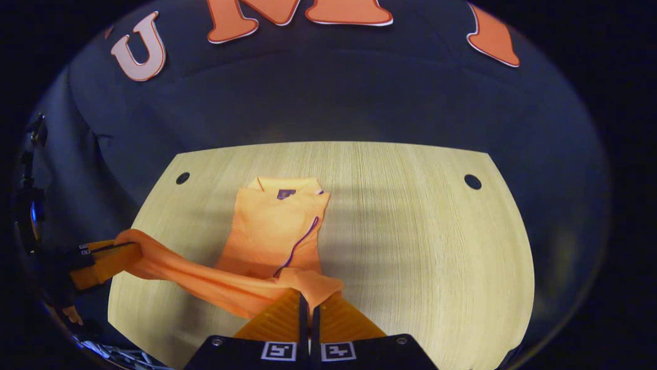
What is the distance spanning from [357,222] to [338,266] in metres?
0.105

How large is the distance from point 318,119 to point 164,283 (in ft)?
1.948

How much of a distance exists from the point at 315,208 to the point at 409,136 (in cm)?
34.9

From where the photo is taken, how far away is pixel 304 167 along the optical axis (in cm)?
51.1

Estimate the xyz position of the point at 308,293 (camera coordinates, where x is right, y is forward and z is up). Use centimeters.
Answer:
(-1.2, 11.6, -8.1)

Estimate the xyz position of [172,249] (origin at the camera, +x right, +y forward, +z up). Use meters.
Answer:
(-0.369, 0.347, -0.165)

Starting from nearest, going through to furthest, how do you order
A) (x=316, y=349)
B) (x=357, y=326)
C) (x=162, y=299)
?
1. (x=316, y=349)
2. (x=357, y=326)
3. (x=162, y=299)

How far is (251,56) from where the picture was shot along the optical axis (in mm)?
321

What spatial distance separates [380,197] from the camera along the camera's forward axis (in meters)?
0.427

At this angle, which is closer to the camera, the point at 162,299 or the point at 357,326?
the point at 357,326

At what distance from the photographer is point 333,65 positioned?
1.139 ft

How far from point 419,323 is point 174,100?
0.815 metres

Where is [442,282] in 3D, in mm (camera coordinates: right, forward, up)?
(212, 277, -186)

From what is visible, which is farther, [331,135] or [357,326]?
[331,135]

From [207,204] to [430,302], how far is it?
549 millimetres

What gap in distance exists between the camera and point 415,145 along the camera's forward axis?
55.3 centimetres

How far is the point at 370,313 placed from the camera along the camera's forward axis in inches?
10.03

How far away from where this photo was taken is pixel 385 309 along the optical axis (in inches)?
10.11

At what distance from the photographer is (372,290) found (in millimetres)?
283

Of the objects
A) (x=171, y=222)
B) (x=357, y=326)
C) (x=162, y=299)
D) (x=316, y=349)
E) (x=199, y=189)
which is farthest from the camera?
(x=199, y=189)

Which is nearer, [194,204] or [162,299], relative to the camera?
[162,299]

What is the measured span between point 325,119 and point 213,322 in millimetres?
574

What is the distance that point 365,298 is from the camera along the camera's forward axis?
0.274 metres
